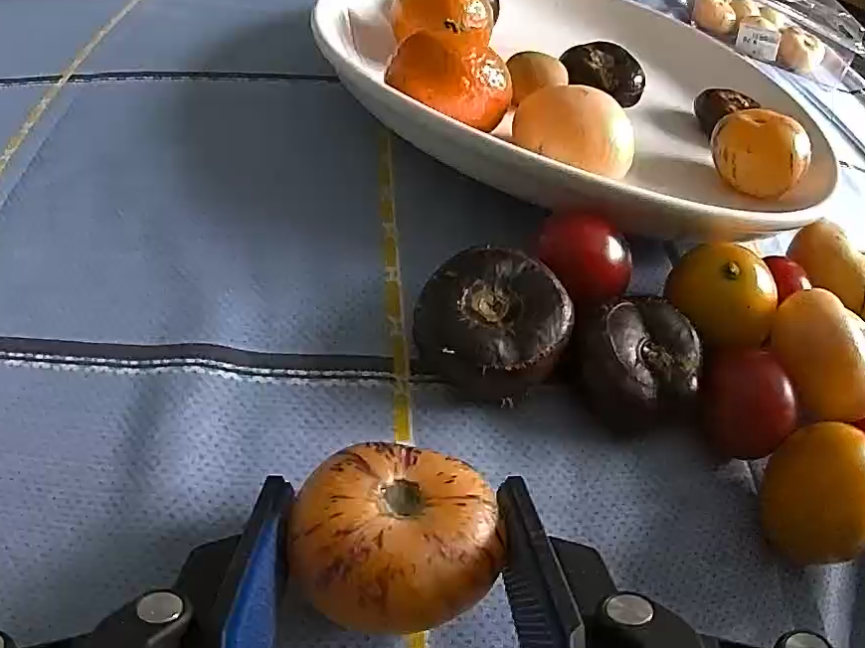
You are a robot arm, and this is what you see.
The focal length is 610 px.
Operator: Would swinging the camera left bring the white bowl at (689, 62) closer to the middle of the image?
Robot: no
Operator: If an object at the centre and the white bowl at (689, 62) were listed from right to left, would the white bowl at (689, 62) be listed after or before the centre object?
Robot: before
